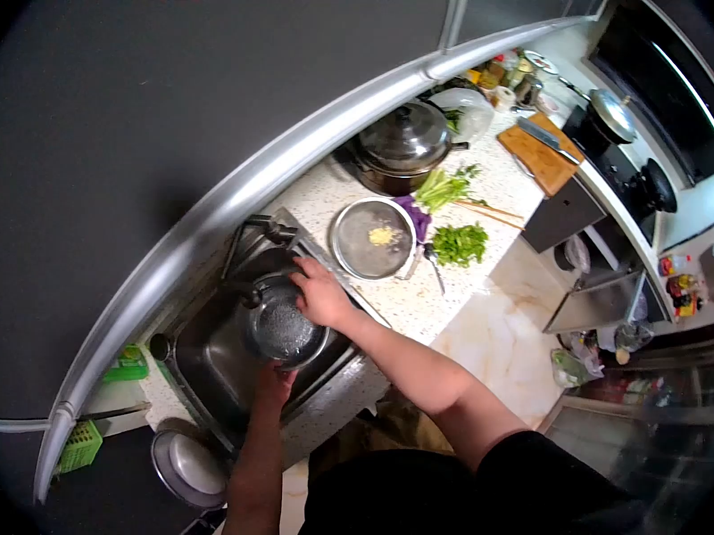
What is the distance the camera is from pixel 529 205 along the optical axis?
762 millimetres

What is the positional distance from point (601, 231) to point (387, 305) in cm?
130.6

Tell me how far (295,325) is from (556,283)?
161.5cm

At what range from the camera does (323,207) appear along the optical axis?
2.457 ft

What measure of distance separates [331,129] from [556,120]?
1.294 meters

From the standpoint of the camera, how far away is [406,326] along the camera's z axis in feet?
2.214

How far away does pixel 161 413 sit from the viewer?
58.4 cm

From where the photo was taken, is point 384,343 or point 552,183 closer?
point 384,343

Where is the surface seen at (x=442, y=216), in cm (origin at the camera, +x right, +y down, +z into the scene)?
(24.2, -14.2, 74.1)

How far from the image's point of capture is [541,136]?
82.9cm

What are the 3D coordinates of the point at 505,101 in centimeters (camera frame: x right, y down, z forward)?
(58.1, -64.5, 81.1)

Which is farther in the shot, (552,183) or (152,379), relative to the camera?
(552,183)

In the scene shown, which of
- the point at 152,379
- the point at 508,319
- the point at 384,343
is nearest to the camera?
the point at 384,343

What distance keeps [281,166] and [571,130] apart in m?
1.354

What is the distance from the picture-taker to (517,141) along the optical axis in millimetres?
827

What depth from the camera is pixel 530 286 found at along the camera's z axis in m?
1.464

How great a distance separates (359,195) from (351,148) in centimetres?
14.7

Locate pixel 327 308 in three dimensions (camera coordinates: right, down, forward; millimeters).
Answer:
(-50, 70, 462)

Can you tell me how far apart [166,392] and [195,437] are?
0.157 metres

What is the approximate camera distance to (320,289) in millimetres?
485

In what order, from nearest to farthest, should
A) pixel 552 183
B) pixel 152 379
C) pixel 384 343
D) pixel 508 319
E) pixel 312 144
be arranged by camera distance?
pixel 312 144, pixel 384 343, pixel 152 379, pixel 552 183, pixel 508 319

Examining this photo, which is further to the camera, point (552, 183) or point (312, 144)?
point (552, 183)

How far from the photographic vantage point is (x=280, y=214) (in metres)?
0.758
